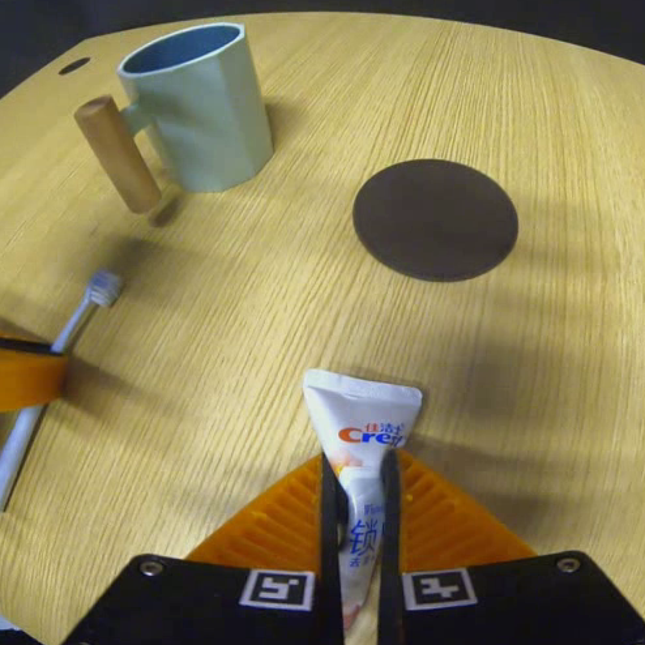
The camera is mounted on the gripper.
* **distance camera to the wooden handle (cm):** 15.6
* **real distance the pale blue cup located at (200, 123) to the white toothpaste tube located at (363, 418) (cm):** 16.3
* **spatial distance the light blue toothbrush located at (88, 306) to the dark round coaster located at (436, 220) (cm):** 18.0
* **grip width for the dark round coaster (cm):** 8.2
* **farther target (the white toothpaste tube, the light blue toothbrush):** light blue toothbrush
